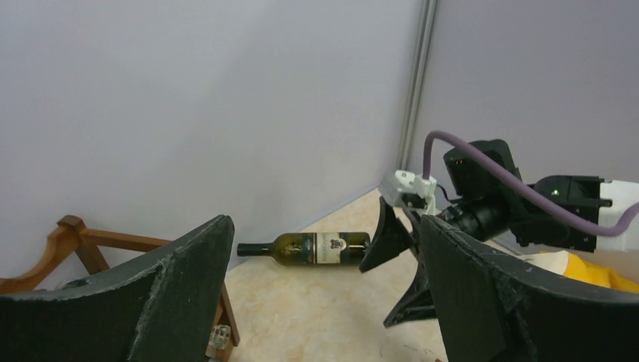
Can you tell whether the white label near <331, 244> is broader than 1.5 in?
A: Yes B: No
A
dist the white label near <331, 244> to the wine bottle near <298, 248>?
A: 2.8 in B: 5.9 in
A
